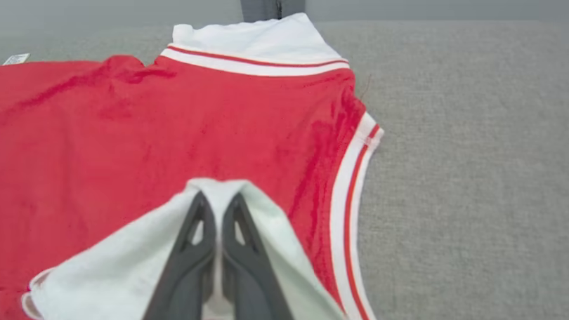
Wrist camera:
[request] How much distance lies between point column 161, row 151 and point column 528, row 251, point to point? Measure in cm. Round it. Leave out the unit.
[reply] 24
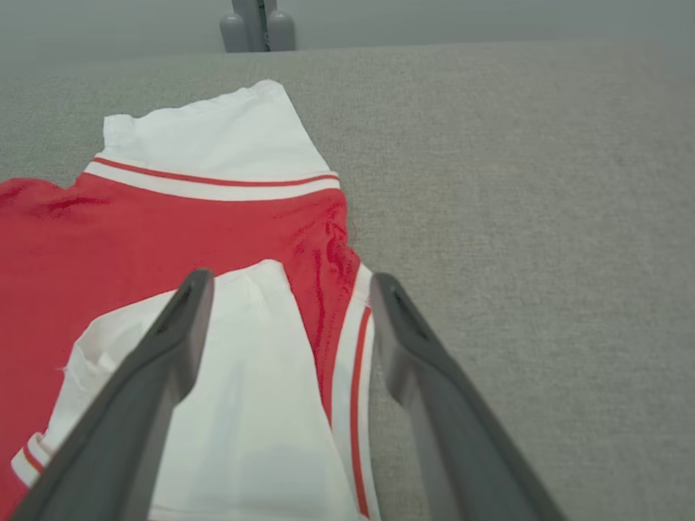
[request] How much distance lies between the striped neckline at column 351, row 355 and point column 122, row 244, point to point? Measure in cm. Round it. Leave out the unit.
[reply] 15
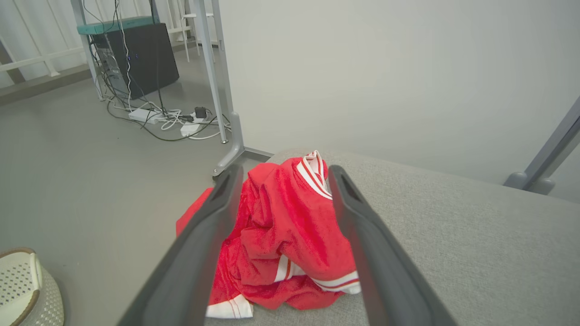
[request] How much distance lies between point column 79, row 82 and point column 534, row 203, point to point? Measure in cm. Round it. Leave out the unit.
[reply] 290
